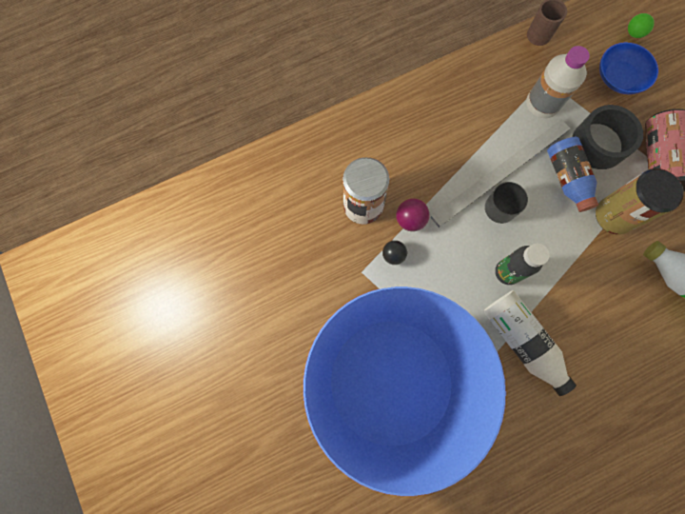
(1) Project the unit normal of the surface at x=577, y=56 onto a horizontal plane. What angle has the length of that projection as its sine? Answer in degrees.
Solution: 1
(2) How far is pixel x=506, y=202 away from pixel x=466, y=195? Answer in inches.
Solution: 2.7
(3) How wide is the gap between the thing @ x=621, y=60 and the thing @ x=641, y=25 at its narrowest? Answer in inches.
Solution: 1.1
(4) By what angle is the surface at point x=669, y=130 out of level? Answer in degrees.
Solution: 35
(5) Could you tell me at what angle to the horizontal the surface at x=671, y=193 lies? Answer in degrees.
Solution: 0
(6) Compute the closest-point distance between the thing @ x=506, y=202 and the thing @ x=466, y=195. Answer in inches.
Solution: 0.3
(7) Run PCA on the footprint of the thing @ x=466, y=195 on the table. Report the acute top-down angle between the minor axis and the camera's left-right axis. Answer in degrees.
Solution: 55
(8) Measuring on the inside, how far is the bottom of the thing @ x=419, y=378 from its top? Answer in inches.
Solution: 6.7
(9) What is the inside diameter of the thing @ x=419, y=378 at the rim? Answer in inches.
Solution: 9.2
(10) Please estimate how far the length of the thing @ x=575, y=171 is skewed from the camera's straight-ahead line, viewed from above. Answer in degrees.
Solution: 13
